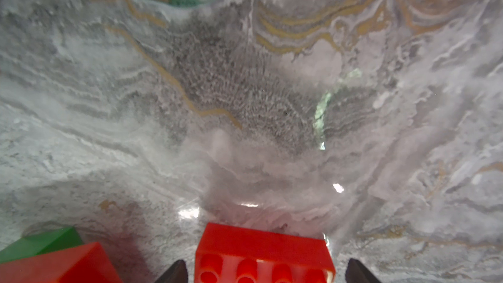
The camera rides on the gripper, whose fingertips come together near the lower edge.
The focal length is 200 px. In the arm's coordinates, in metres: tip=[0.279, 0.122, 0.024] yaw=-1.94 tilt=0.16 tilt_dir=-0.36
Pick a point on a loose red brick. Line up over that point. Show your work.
Loose red brick: at (264, 273)
Spot straight below the gripper: (266, 271)
Offset right in the image ≈ -0.001 m
Offset up in the image ≈ 0.004 m
Image right, in the arm's axes = (cos(yaw), sin(yaw)) = (cos(-1.94), sin(-1.94)) = (-0.361, -0.933)
Image up, in the arm's axes = (-sin(yaw), cos(yaw)) = (0.933, -0.361)
Move = offset right × image right + offset up × image up = -0.001 × (-0.361, -0.933) + 0.004 × (0.933, -0.361) = (0.004, -0.001) m
Target = tip + move = (0.279, 0.122) + (0.004, -0.001) = (0.283, 0.121) m
Length of the move = √(0.004² + (-0.001)²) = 0.004 m
Lined up before moving (within 0.02 m)? 0.004 < 0.02, so yes
